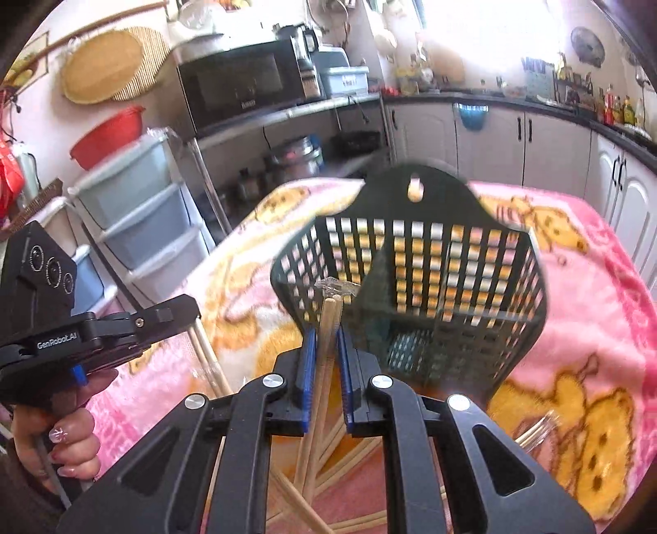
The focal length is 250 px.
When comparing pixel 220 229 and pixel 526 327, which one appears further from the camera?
pixel 220 229

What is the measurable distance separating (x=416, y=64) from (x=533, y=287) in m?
1.763

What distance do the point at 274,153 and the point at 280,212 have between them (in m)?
0.541

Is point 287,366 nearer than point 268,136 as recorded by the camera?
Yes

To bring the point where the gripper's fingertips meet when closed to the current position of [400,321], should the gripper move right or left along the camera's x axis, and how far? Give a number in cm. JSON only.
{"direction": "right", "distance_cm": 4.4}

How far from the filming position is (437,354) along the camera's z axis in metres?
0.150

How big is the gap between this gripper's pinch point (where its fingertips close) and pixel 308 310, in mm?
57

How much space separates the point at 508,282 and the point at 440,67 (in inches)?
75.44

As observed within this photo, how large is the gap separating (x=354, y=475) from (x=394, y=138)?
1.626m

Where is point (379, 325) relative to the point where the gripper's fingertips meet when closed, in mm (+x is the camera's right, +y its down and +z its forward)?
(33, -1, 28)

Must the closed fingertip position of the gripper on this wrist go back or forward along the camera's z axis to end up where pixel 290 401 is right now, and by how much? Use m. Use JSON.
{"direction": "back", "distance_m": 0.059}

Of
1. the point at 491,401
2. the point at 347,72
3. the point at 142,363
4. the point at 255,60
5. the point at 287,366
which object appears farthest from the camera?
the point at 347,72

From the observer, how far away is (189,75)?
0.504 meters

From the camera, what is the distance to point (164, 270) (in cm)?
67.6

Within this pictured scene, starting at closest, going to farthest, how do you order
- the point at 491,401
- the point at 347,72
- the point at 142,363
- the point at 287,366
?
the point at 287,366 → the point at 491,401 → the point at 142,363 → the point at 347,72

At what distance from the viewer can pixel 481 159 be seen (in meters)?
1.111

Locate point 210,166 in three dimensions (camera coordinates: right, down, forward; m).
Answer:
(-0.534, -0.480, 1.009)

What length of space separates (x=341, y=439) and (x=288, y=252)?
0.154 m

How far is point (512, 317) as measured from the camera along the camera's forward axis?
10.4 cm

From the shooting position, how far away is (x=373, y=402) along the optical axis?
0.070 meters

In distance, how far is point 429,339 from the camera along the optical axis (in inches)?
5.57

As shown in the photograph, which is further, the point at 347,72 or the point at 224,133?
the point at 347,72

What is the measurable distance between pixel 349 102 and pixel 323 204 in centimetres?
86.2

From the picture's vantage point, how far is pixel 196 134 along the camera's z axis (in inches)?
24.39

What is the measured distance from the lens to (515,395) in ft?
0.491

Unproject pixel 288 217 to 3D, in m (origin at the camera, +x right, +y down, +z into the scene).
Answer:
(-0.079, -0.111, 0.516)

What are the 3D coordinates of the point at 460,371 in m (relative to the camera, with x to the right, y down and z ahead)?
(0.097, 0.073, 0.153)
